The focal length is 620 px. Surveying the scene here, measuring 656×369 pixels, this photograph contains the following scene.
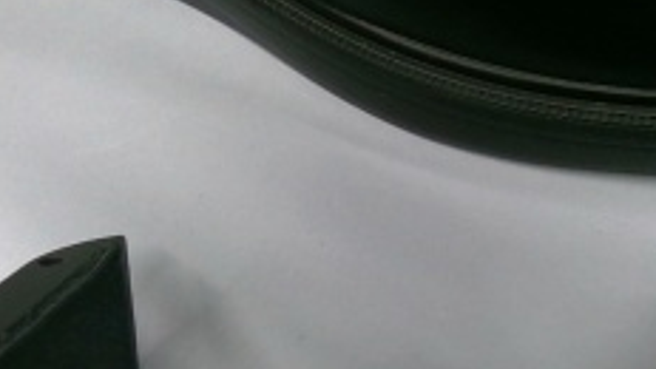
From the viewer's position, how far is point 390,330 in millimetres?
128

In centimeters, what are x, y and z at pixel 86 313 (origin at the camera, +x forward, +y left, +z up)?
(8.3, 3.2, -1.7)

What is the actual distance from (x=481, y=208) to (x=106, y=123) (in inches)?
3.70

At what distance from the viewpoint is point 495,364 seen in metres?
0.123

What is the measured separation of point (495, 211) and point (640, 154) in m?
0.032

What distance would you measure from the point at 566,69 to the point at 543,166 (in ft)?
0.092

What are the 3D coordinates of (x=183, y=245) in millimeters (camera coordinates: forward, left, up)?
(142, 33, -14)

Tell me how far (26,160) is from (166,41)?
46 millimetres

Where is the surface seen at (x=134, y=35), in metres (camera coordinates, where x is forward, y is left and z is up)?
(0.168, 0.050, 0.039)

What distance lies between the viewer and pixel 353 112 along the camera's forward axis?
149 millimetres

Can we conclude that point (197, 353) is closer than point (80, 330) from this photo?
No

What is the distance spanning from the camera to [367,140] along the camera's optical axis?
147mm

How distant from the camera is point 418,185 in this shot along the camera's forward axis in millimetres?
141

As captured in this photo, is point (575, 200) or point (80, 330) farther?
point (575, 200)

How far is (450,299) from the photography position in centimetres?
13.0

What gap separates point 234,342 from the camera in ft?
0.432

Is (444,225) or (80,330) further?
(444,225)

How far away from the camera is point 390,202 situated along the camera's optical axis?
0.140 metres

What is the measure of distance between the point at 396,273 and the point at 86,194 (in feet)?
0.249

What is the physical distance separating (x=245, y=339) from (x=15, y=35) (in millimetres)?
106

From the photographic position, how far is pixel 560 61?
0.381 feet
